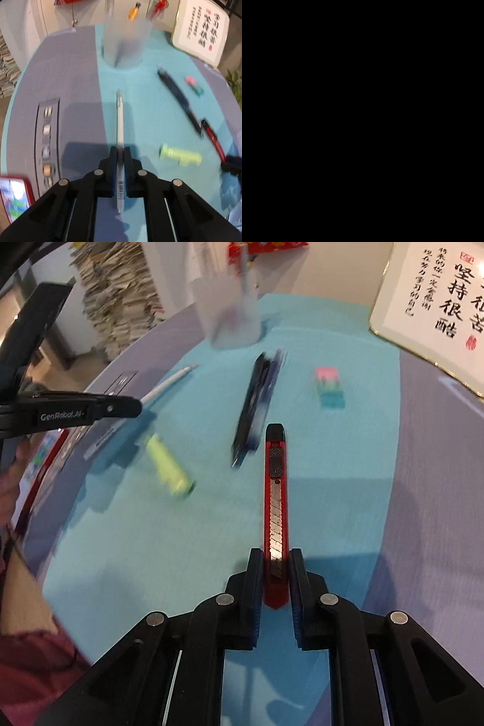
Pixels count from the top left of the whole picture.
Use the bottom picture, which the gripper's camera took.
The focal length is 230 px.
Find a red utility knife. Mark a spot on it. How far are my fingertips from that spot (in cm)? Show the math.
Where the fingertips would meet: pixel (276, 559), depth ≈ 12.9 cm
Red utility knife: pixel (275, 480), depth ≈ 14.0 cm
Ahead = object depth − fingertip depth = 14.0 − 12.9 = 1.1 cm
Right of the fingertips ≈ -0.1 cm
Down from the fingertips ≈ -4.6 cm
Total distance = √(ahead² + right² + down²) = √(1.1² + (-0.1)² + (-4.6)²) = 4.7 cm
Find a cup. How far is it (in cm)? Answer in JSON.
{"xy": [230, 317], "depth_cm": 18.8}
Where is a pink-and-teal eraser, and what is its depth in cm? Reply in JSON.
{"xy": [329, 387], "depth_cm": 16.9}
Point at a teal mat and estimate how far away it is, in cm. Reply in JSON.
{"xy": [188, 539], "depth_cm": 13.5}
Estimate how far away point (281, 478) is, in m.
0.141
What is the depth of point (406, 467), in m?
0.146
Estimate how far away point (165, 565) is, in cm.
12.9
